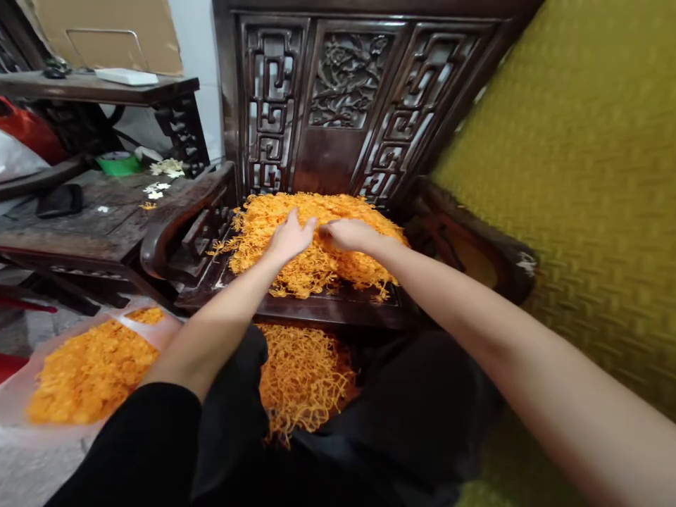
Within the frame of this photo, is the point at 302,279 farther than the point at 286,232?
Yes

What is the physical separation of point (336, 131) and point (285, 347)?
0.743 meters

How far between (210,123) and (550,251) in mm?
822

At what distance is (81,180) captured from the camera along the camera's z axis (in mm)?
426

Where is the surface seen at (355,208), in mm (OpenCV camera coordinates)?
(41, -157, 629)

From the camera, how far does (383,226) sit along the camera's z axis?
25.00 inches

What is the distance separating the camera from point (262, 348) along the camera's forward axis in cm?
35.2

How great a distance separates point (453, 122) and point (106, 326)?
1.087 metres

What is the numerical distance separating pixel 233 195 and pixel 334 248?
1.440 feet

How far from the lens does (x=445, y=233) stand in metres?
0.595

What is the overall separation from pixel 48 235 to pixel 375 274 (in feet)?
2.286

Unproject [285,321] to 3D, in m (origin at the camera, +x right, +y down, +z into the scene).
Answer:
(-0.149, 0.258, 0.618)

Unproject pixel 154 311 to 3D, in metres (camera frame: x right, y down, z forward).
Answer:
(-0.467, 0.204, 0.466)

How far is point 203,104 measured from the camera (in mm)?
489

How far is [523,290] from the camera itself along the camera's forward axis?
0.425 meters

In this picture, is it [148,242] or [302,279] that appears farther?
[302,279]

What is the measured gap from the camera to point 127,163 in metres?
0.499

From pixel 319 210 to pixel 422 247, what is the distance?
0.313m

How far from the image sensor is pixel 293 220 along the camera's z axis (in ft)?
1.326

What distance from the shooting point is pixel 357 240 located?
1.385ft
